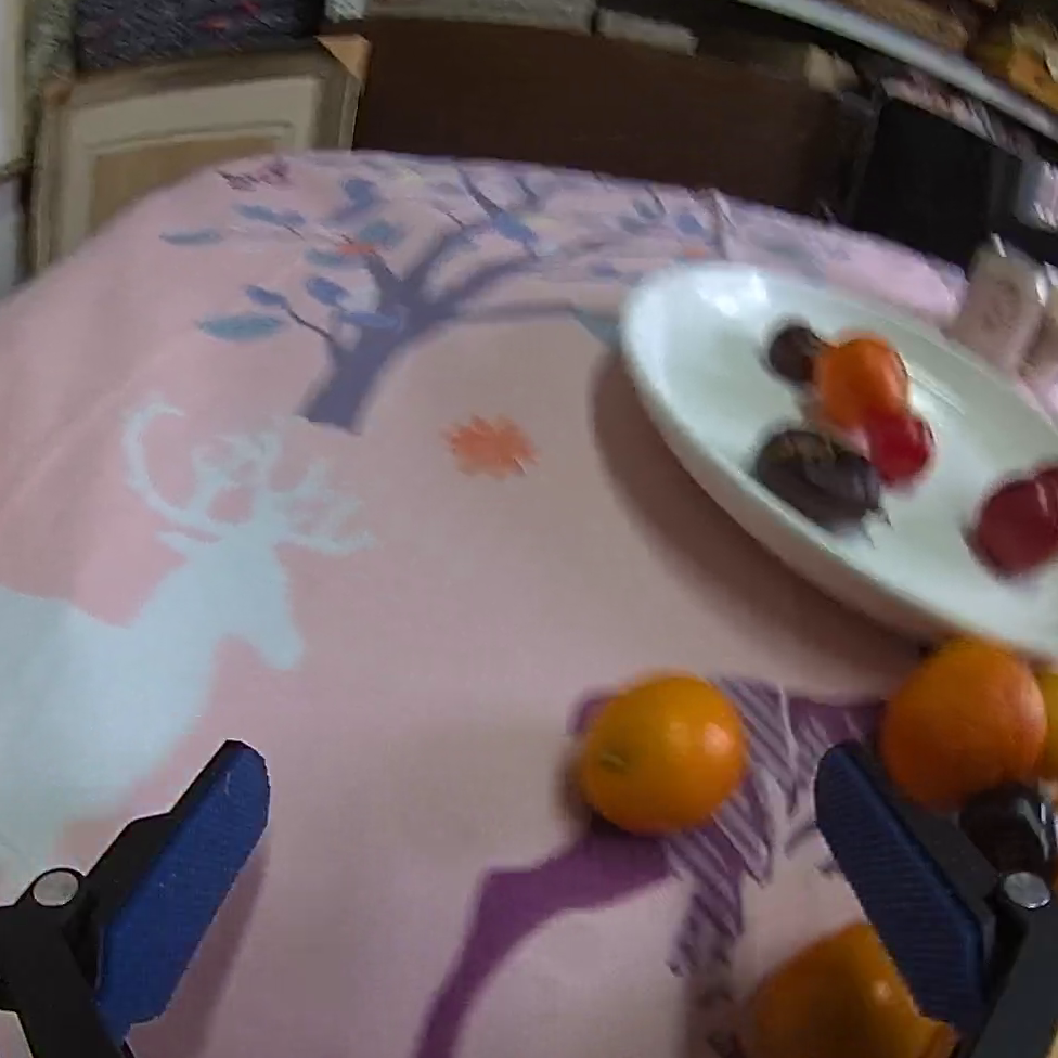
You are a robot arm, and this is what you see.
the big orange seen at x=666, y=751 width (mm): 36
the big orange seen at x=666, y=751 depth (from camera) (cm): 12.8
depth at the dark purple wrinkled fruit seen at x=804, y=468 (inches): 8.1
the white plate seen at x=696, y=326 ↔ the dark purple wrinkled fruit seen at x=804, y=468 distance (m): 0.114
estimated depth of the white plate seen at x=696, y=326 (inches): 11.3
